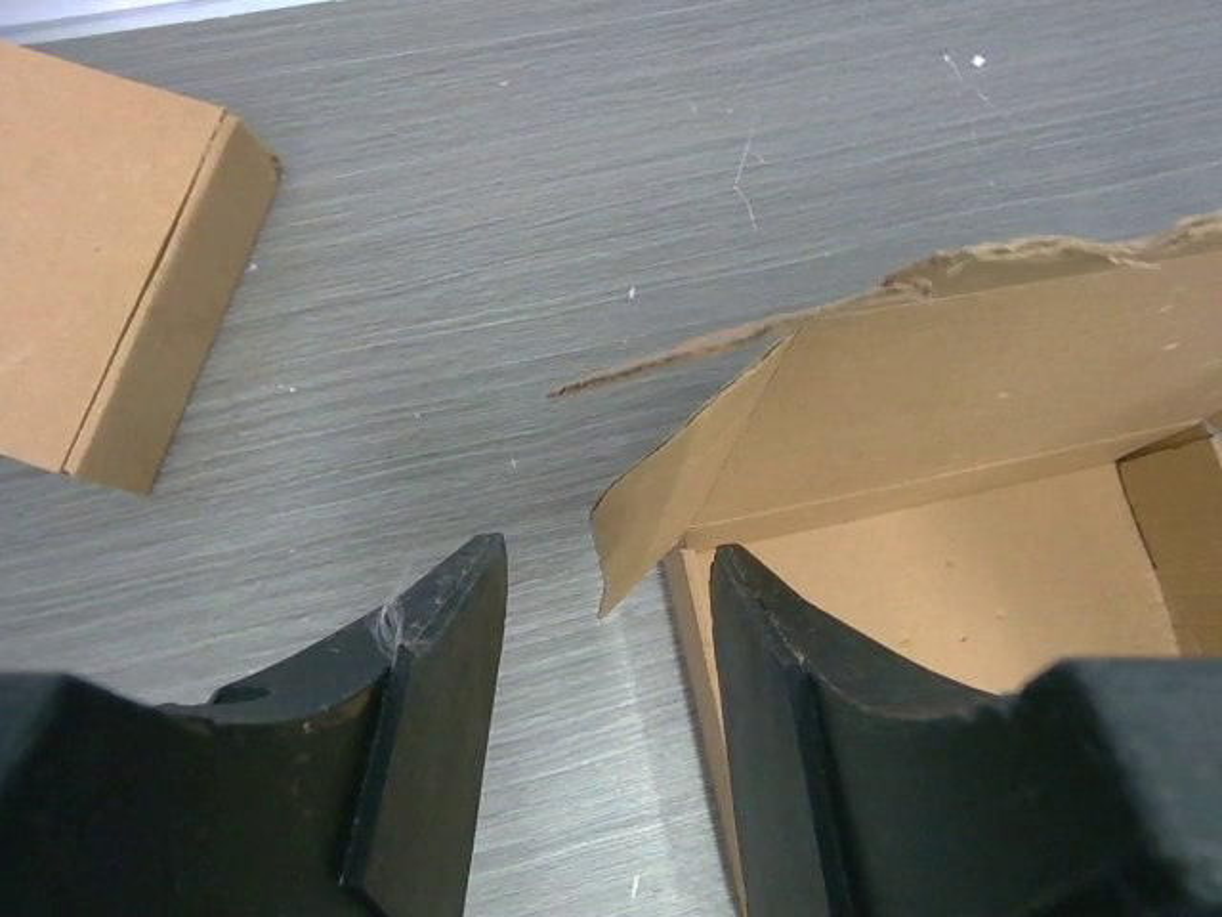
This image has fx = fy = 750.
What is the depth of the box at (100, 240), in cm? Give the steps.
Physical size ≈ 18.1 cm
Opposite edges: (33, 465), (147, 87)
Size in pixels = √((147 − 33)² + (465 − 87)²) = 395 px
Distance = focal length × physical size ÷ size in pixels = 750 × 18.1 ÷ 395 = 34.4 cm
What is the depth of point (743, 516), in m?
0.33
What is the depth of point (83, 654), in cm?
35.4
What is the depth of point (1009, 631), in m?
0.38
